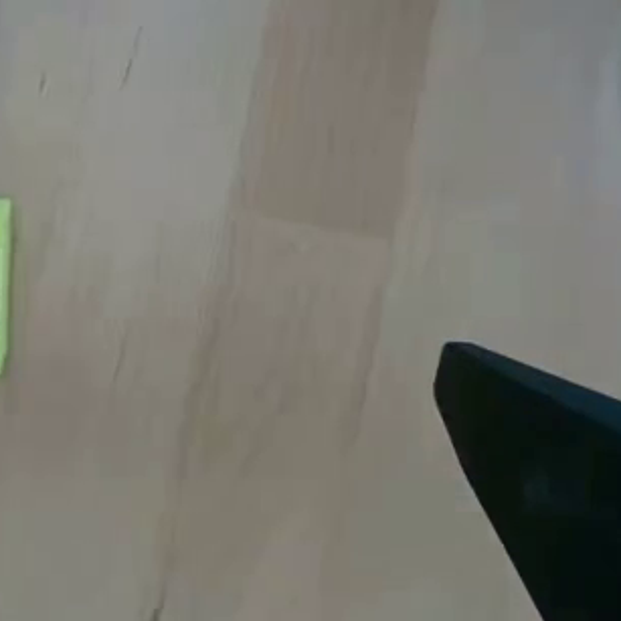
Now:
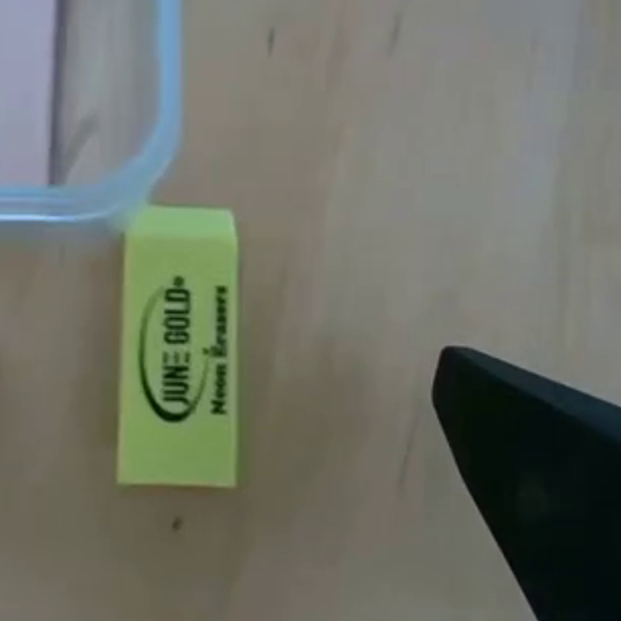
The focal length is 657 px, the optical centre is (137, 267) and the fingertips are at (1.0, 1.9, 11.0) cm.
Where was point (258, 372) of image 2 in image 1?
[21, 305]
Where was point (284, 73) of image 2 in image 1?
[48, 104]
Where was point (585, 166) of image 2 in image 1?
[258, 161]
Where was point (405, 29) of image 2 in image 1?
[134, 69]
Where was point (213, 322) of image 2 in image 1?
out of view
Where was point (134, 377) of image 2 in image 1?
out of view
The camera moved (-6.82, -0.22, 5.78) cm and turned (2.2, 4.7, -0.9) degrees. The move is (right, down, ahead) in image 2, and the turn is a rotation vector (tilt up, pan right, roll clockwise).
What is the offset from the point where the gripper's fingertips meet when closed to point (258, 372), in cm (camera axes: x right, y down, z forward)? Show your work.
In image 1: (21, 305)
Lens distortion: small
With the camera's turn undone = (21, 305) rotated by (-2.2, -4.7, 0.9) degrees = (-37, 329)
Shift in x = -37 - 258 = -295 px
Pixels from centre = -37 - 137 = -174 px
Depth = (focal length * move right - pixels from centre * move ahead) / shift = (657 * (-6.82) - (-174) * 5.78) / (-295) = (-4480.74 - (-1005.72)) / (-295) = -3475.02 / (-295) = 11.8 cm
Right of the camera = (x - centre x) * depth / focal length = (258 - 137) * 11.8 / 657 = 2.2 cm
Down from the camera = (y - centre y) * depth / focal length = (372 - 267) * 11.8 / 657 = 1.9 cm
From the fingertips = (right, down, depth) - fingertips = (2.2, 1.9, 11.8) - (1.0, 1.9, 11.0) = (1.2, 0.0, 0.8) cm
Between the fingers? maybe
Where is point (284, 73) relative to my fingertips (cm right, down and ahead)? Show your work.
In image 1: (48, 104)
Lens distortion: small
With the camera's turn undone = (48, 104) rotated by (-2.2, -4.7, 0.9) degrees = (-4, 127)
Shift in x = -4 - 284 = -288 px
Pixels from centre = -4 - 137 = -141 px
Depth = (focal length * move right - pixels from centre * move ahead) / shift = (657 * (-6.82) - (-141) * 5.78) / (-288) = (-4480.74 - (-814.98)) / (-288) = -3665.76 / (-288) = 12.7 cm
Right of the camera = (x - centre x) * depth / focal length = (284 - 137) * 12.7 / 657 = 2.8 cm
Down from the camera = (y - centre y) * depth / focal length = (73 - 267) * 12.7 / 657 = -3.8 cm
From the fingertips = (right, down, depth) - fingertips = (2.8, -3.8, 12.7) - (1.0, 1.9, 11.0) = (1.8, -5.7, 1.7) cm
Between the fingers? no
